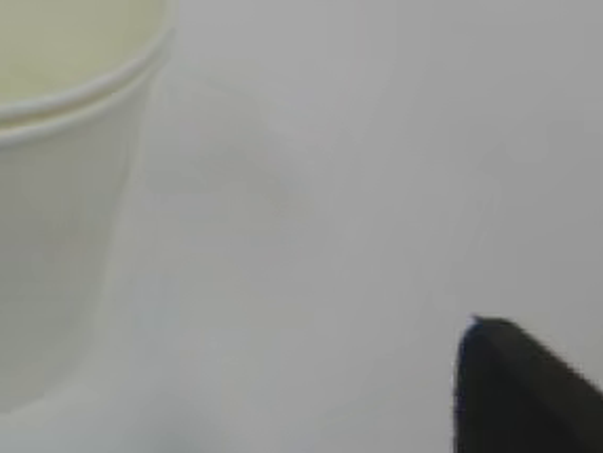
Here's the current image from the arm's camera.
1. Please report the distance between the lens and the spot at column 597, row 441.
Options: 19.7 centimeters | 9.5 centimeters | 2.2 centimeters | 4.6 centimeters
9.5 centimeters
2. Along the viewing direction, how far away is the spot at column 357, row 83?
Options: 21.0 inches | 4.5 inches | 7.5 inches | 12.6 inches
12.6 inches
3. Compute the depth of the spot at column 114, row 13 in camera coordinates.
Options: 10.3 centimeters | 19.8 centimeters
19.8 centimeters
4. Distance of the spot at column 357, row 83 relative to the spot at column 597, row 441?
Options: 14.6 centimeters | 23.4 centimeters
23.4 centimeters
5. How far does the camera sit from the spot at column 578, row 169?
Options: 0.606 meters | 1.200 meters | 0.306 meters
0.306 meters
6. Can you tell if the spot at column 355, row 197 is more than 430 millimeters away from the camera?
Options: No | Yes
No
